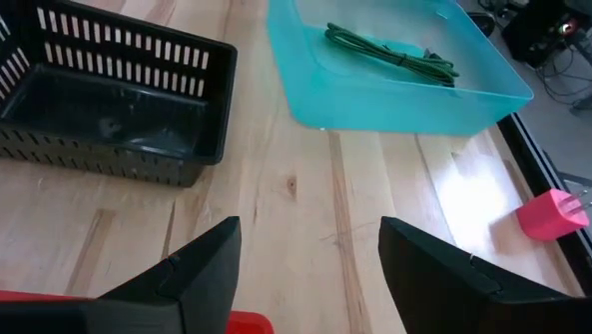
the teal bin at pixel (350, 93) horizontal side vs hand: right
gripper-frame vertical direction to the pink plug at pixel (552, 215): down
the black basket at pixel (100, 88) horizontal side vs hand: left
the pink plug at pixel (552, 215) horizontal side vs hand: right
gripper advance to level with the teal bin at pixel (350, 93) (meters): 0.18
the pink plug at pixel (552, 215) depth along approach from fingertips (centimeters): 16
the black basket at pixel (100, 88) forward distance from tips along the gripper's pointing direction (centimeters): 16
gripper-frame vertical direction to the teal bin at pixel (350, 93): up
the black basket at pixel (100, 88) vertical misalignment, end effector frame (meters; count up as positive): 0.03
